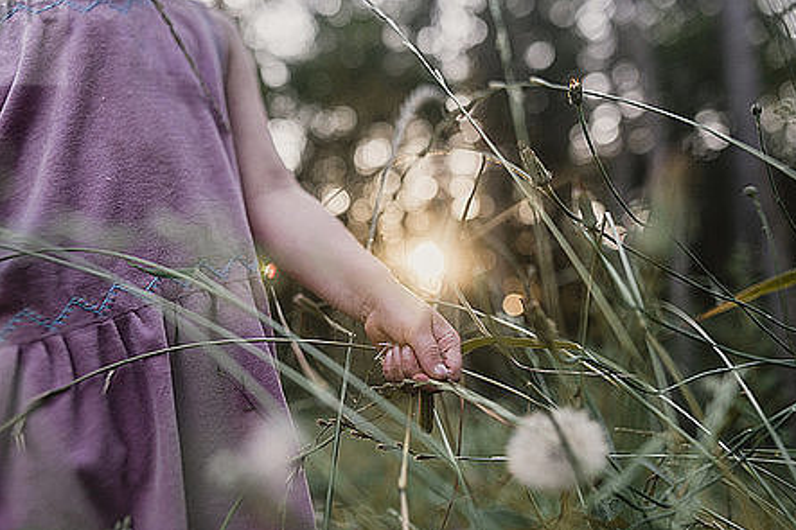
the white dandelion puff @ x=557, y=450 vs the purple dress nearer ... The white dandelion puff
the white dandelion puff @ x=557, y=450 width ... 46 mm
